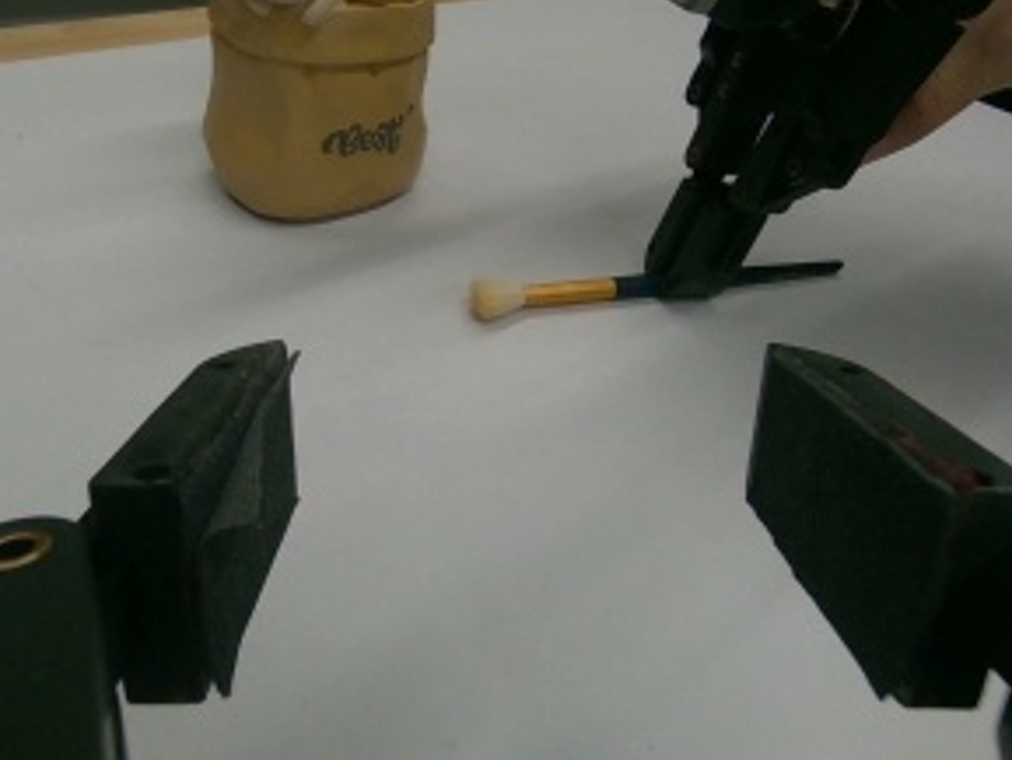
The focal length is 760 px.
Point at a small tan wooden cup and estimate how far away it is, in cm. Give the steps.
Pixel: (313, 113)
Endpoints: (213, 79), (423, 89)
Apparent span = sqrt((423 - 213)**2 + (89 - 79)**2) = 210 px
True span ~ 7.4 cm
Distance = focal length * true span / apparent span = 760 * 7.4 / 210 = 26.8 cm
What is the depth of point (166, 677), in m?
0.073
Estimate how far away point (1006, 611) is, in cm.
6.7
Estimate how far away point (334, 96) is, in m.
0.255
